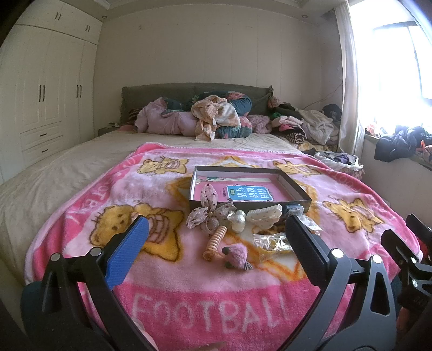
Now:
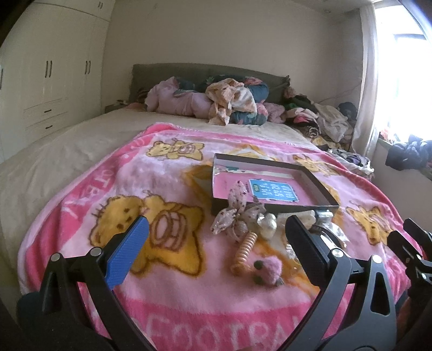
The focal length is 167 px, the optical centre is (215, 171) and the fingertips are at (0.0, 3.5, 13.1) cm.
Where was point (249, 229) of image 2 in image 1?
[220, 224]
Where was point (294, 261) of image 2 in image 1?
[262, 249]
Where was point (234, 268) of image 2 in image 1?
[205, 255]
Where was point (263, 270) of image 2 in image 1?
[230, 254]
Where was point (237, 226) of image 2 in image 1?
[210, 222]
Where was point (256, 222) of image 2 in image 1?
[227, 217]
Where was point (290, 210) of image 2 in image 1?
[259, 206]
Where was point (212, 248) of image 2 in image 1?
[189, 240]
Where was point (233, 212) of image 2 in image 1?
[204, 210]
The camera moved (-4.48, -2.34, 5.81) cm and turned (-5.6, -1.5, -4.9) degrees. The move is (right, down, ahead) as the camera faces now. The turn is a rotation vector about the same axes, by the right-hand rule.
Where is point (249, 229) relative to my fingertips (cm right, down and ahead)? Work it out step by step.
Match in image 1: (220, 224)
Lens distortion: small
Without the rotation = (220, 224) rotated by (5.6, 1.5, 4.9) degrees = (220, 207)
Parallax in x = 220 - 249 = -29 px
Pixels from centre = 220 - 215 = 5 px
Depth = (focal length * move right - pixels from centre * move ahead) / parallax = (167 * (-4.48) - 5 * 5.81) / (-29) = (-748.16 - 29.05) / (-29) = -777.21 / (-29) = 26.8 cm
Right of the camera ~ 5.8 cm
Down from the camera ~ 9.8 cm
Offset = (right, down, depth) - fingertips = (5.8, 9.8, 26.8) - (0.0, 3.5, 13.1) = (5.8, 6.3, 13.7) cm
Between the fingers? no
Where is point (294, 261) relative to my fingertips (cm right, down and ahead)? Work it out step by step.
Match in image 1: (262, 249)
Lens distortion: too large to triangulate
Depth by eye ~ 20.9 cm
Right of the camera ~ 12.1 cm
Down from the camera ~ 13.9 cm
Offset = (right, down, depth) - fingertips = (12.1, 13.9, 20.9) - (0.0, 3.5, 13.1) = (12.1, 10.4, 7.8) cm
Between the fingers? no
